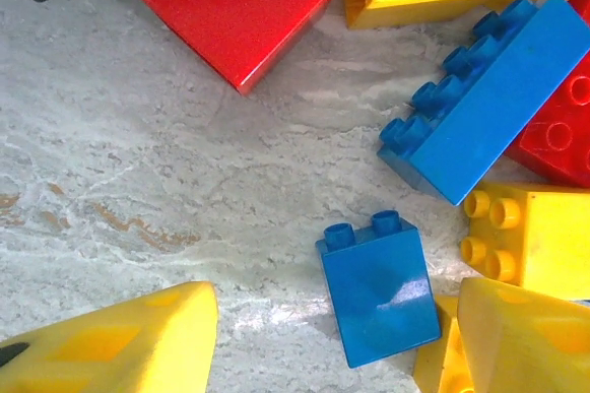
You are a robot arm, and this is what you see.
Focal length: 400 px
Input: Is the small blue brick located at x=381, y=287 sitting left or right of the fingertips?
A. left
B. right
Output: B. right
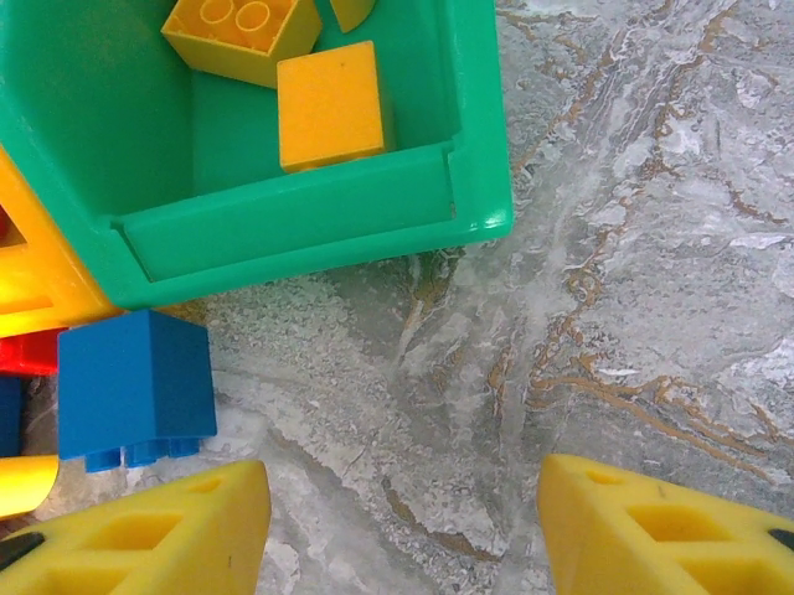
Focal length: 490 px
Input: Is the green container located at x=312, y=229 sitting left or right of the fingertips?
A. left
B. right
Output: A. left
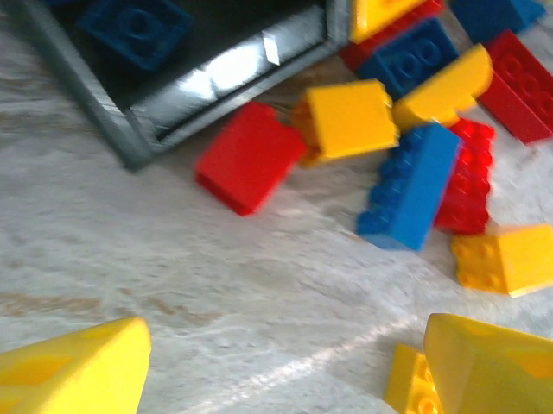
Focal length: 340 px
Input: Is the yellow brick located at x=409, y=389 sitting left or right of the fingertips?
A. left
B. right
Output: B. right
